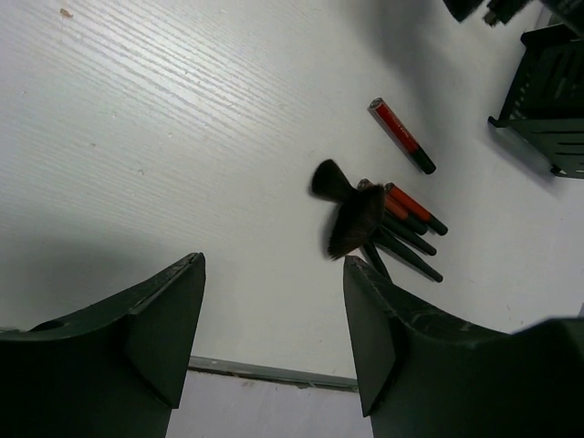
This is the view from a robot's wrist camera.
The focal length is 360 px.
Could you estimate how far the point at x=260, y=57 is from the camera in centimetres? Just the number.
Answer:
28
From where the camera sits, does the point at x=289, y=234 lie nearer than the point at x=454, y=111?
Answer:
yes
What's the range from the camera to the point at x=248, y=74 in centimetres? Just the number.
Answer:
28
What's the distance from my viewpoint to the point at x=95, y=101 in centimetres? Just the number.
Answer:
23
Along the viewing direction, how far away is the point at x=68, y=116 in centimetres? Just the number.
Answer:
23
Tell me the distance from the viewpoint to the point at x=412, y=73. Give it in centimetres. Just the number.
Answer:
35
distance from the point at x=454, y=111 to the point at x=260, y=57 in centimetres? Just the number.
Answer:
23
